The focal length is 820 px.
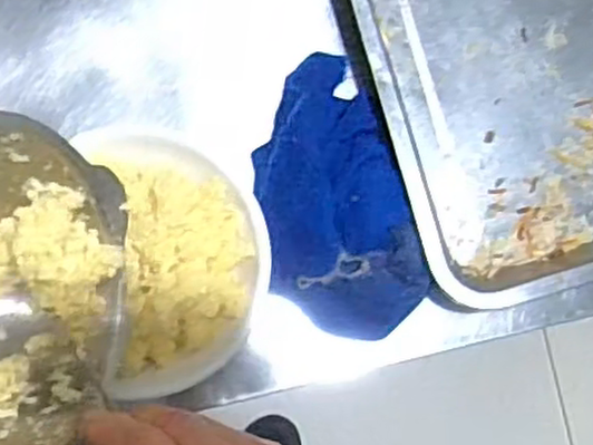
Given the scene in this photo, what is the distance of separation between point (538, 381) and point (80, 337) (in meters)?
1.116

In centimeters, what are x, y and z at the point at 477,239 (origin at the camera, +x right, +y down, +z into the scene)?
(12.8, 1.2, 57.8)

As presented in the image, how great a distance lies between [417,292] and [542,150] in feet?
0.486

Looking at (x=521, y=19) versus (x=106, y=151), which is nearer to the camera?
(x=106, y=151)

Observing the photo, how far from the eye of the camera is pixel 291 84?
56.6cm

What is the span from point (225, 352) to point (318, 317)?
6.4 centimetres

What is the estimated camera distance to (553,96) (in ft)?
1.973

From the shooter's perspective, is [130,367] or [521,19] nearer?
[130,367]

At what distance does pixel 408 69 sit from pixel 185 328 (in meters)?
0.242

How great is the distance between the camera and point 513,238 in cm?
58.2

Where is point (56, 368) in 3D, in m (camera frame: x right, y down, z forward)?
(-0.135, 0.082, 0.462)

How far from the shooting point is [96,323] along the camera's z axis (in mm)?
462

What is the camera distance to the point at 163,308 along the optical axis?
1.622 feet

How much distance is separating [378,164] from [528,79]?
0.143 metres

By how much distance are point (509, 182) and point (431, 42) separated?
4.58 inches

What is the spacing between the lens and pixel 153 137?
56.0 centimetres

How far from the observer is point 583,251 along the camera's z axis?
1.890ft

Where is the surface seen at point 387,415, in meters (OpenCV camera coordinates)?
(0.172, 0.364, 1.538)

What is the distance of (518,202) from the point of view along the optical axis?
1.922 feet

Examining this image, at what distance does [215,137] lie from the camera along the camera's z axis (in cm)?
57.3

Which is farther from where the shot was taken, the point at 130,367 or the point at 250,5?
the point at 250,5
